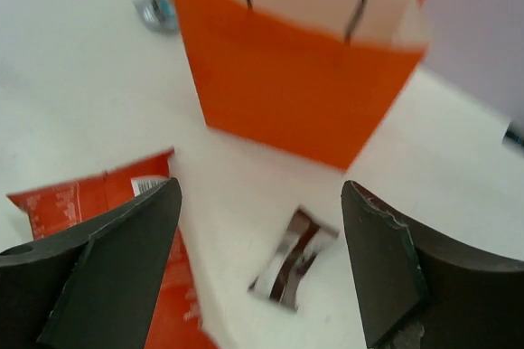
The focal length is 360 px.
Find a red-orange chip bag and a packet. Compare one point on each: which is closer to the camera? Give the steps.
Red-orange chip bag: pixel (55, 207), depth ≈ 36.7 cm
Packet: pixel (306, 238), depth ≈ 43.1 cm
Comparison: 36.7 < 43.1
Closer: red-orange chip bag
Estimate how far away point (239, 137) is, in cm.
50.2
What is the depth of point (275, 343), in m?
0.403
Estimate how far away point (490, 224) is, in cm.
47.9
